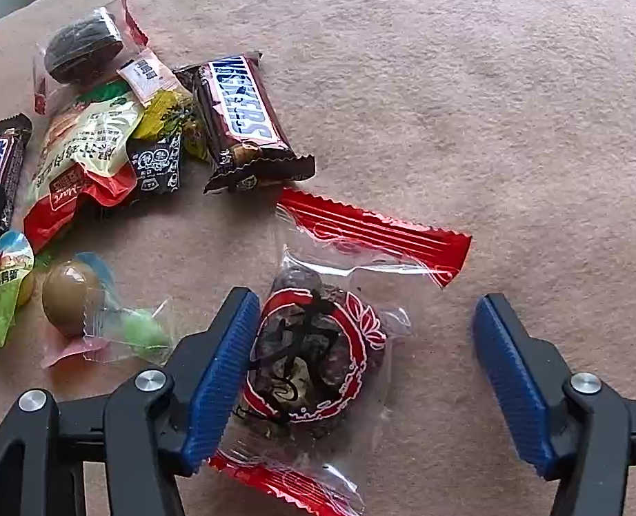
Prompt: Report the point-to-point distance between the small green packet at pixel (2, 281) and the wrapped brown egg at pixel (67, 295).
a) 2.2cm b) 4.0cm c) 1.2cm d) 0.6cm
Response: b) 4.0cm

Prompt: Say whether the small green packet at pixel (2, 281) is located less than 30cm from the camera that shot this.
a) Yes b) No
Response: a) Yes

Prompt: How far are the surface at (599, 416) and the surface at (294, 38) from each other?
a) 2.5cm b) 4.9cm c) 19.2cm d) 9.7cm
Response: c) 19.2cm

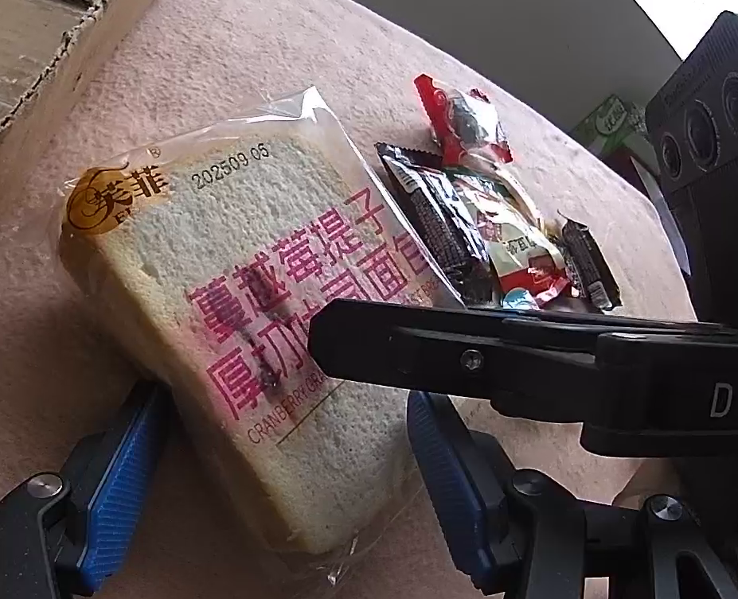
Prompt: Report the point-to-point distance between the surface at (351, 226) and the surface at (475, 58).
a) 133.0cm b) 86.3cm
Response: b) 86.3cm

Prompt: Say whether the surface at (478, 549) is located less than 4.7cm from the camera that shot this.
a) Yes b) No
Response: b) No

Prompt: How far are the surface at (318, 363) and the surface at (525, 4) from each other?
a) 317.7cm b) 47.2cm c) 89.1cm d) 168.2cm
Response: c) 89.1cm

